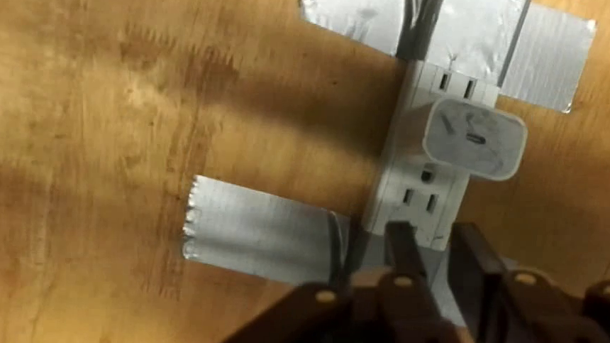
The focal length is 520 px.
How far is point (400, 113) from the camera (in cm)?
25.2
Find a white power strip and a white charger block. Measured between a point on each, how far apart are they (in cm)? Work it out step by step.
White power strip: at (420, 189), depth ≈ 25.9 cm
White charger block: at (455, 131), depth ≈ 20.8 cm
Difference across the image ≈ 2.0 cm
Depth difference = 25.9 - 20.8 = 5.1 cm
Total distance = sqrt(difference across the image^2 + depth difference^2) = sqrt(2.0^2 + 5.1^2) = 5.5 cm
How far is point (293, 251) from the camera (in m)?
0.291
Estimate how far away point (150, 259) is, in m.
0.286
